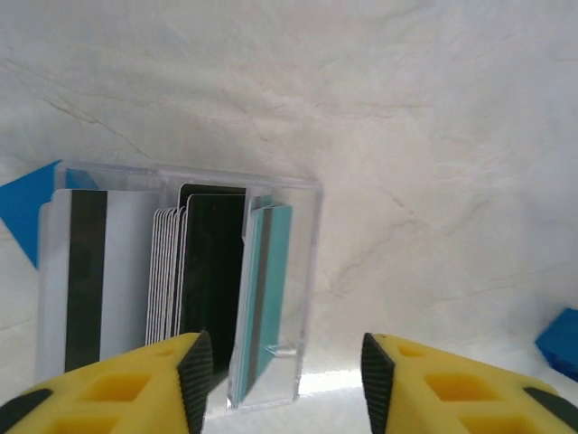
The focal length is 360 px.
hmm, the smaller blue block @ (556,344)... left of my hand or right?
right
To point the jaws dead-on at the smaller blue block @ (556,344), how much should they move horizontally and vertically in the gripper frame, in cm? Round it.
right 19 cm / down 12 cm
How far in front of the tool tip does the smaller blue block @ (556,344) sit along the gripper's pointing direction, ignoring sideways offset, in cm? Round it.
~12 cm
